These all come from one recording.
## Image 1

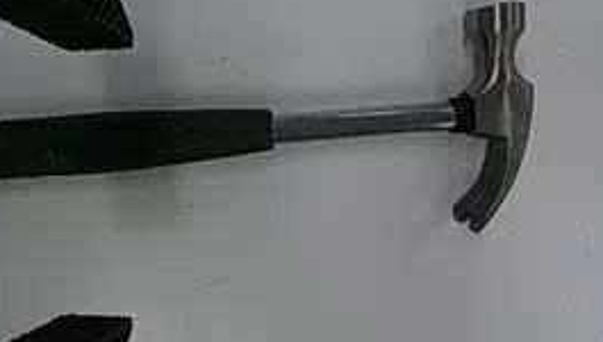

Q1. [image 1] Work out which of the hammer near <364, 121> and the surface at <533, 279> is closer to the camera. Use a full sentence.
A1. Of the hammer near <364, 121> and the surface at <533, 279>, nearest the camera position is the hammer near <364, 121>.

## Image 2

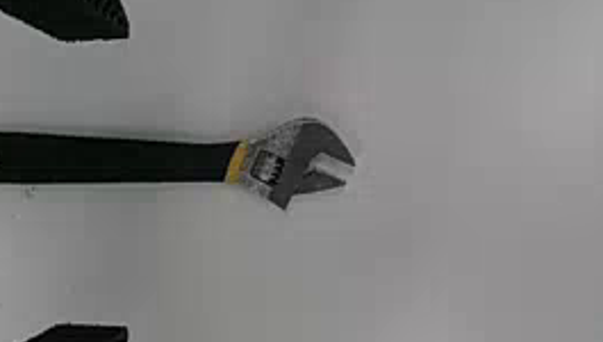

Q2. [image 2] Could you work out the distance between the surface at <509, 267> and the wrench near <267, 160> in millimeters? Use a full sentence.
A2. The estimated distance from the wrench near <267, 160> to the surface at <509, 267> is 171 millimetres.

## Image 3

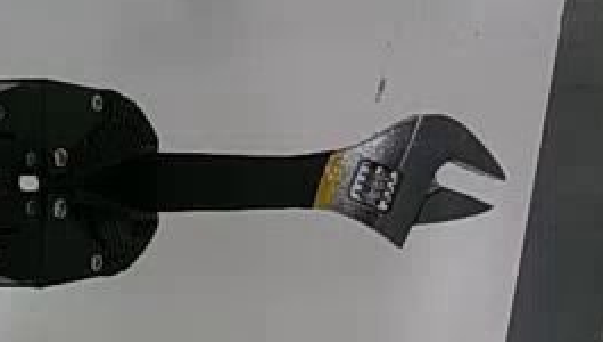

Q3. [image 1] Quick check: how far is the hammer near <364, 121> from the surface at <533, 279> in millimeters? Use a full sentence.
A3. Measured point to point, the hammer near <364, 121> and the surface at <533, 279> are 130 millimetres apart.

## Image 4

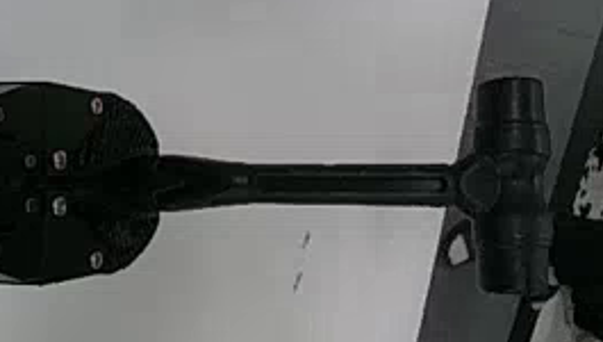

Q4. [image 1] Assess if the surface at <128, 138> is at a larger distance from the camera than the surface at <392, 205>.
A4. no

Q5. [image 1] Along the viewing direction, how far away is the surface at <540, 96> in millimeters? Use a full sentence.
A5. The image puts the surface at <540, 96> at a depth of 233 millimetres.

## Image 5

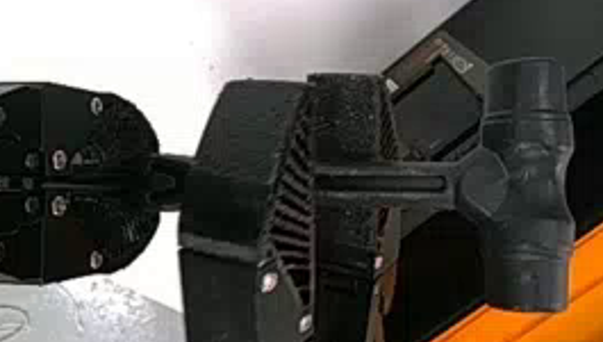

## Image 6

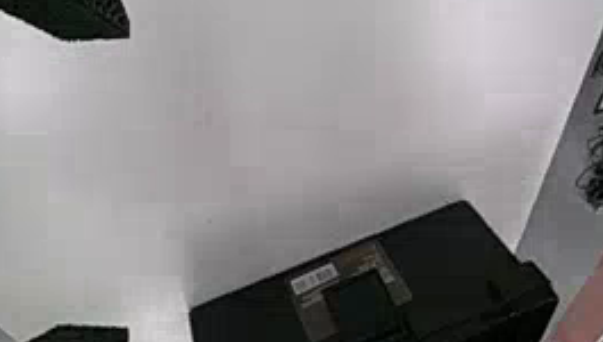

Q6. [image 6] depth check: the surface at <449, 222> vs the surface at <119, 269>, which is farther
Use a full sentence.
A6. From the camera's viewpoint, the farther of the surface at <449, 222> and the surface at <119, 269> is the surface at <449, 222>.

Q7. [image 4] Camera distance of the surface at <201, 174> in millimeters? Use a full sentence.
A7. The image puts the surface at <201, 174> at a depth of 185 millimetres.

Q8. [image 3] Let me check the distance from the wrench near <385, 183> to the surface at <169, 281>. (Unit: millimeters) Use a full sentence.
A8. distance from the wrench near <385, 183> to the surface at <169, 281> is roughly 197 millimetres

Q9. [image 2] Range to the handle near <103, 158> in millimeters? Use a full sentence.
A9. The handle near <103, 158> has a depth from the camera of 247 millimetres.

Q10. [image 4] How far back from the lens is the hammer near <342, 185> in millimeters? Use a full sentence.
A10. The distance between the lens and the hammer near <342, 185> is 178 millimetres.

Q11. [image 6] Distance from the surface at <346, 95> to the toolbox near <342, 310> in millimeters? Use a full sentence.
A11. The 3D distance between the toolbox near <342, 310> and the surface at <346, 95> comes to 208 millimetres.

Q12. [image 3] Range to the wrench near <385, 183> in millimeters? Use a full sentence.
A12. The camera is separated from the wrench near <385, 183> by 184 millimetres.

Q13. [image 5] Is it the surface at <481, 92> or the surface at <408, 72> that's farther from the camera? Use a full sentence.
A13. Between the surface at <481, 92> and the surface at <408, 72>, the object deeper in the scene is the surface at <408, 72>.

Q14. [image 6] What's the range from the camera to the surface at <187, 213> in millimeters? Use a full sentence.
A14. In camera coordinates, the surface at <187, 213> has a depth of 424 millimetres.

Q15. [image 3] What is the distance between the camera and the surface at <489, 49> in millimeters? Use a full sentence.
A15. The z-distance from the camera to the surface at <489, 49> is 341 millimetres.

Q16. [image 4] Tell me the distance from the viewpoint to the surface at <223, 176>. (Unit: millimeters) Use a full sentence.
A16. From where the picture was taken, the surface at <223, 176> is about 185 millimetres away.

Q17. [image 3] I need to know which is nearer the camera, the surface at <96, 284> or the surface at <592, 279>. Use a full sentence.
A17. Of the surface at <96, 284> and the surface at <592, 279>, nearest the camera position is the surface at <96, 284>.

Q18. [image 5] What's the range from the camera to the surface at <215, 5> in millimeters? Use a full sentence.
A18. The depth of the surface at <215, 5> is 330 millimetres.

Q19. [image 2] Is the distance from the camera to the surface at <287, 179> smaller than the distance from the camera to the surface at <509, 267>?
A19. yes

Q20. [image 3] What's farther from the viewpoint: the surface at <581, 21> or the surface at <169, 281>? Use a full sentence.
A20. As for the surface at <581, 21> and the surface at <169, 281>, the farther away is the surface at <581, 21>.

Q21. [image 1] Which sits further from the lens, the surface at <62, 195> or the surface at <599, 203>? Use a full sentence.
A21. Checking the surface at <599, 203> against the surface at <62, 195>, the farther from the camera turns out to be the surface at <599, 203>.

